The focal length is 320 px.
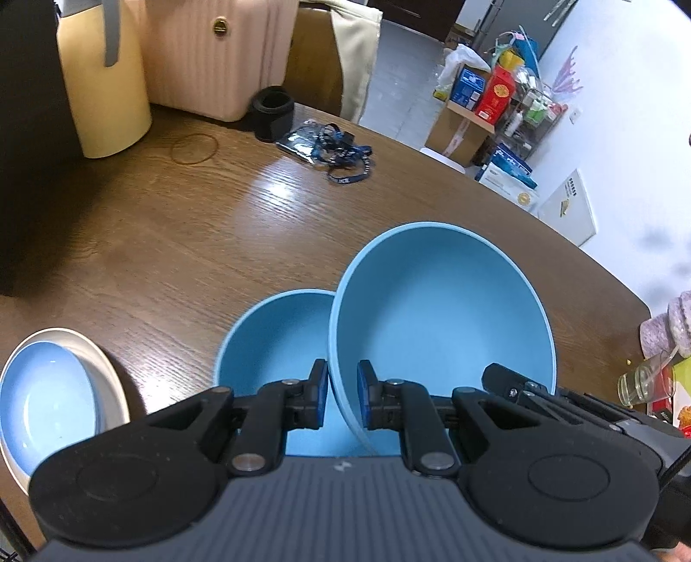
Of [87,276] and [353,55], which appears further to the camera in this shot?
[353,55]

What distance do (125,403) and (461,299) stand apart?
29.3 cm

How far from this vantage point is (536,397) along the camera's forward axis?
5.54 inches

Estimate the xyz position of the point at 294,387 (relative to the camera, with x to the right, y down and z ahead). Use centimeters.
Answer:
(-1.6, 3.3, 10.3)

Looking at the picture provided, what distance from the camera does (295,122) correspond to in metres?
0.484

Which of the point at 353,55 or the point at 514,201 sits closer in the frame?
the point at 353,55

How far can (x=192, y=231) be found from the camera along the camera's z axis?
357 millimetres

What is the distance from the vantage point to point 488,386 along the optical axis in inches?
7.36

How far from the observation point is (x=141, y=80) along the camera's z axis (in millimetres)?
337

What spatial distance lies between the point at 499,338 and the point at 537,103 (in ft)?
5.788

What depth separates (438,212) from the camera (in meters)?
0.469

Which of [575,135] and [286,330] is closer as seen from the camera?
[286,330]

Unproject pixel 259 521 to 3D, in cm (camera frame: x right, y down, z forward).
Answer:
(-1.4, 3.9, 4.2)

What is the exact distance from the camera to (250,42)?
325mm

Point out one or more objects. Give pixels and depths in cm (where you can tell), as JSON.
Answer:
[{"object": "large blue bowl", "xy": [441, 320], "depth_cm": 21.0}, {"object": "white plate", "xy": [108, 376], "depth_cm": 24.6}, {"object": "brown table", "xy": [194, 242], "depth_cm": 35.1}, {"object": "glass", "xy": [644, 383]}, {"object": "yellow jug", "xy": [104, 87], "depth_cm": 27.9}, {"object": "pink case", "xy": [212, 52], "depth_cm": 33.2}]

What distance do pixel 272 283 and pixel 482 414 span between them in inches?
11.83

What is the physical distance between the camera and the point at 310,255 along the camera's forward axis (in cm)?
38.0

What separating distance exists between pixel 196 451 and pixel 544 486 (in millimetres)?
72
